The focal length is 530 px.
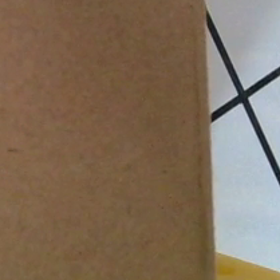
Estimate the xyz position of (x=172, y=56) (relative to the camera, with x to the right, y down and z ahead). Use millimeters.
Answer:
(4, -10, 64)

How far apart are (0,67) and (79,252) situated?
0.022 meters

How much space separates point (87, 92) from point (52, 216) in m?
0.014

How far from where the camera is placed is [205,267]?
0.069 metres

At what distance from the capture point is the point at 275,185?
27.5cm

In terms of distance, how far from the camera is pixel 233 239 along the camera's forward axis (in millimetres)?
264

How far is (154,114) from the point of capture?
0.064m

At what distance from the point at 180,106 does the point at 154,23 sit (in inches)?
0.41

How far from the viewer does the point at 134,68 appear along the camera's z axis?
6.3 centimetres

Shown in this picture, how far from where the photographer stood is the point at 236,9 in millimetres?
256

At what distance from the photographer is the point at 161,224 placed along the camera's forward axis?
65mm

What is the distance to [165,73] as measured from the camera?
0.064 meters

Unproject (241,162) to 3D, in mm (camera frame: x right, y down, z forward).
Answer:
(46, 10, 264)

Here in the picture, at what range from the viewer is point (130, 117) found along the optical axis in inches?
2.46

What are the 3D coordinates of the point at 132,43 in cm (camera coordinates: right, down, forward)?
(-0.1, -1.1, 6.2)

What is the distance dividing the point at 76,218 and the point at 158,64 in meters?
0.020

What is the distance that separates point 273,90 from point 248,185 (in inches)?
1.86
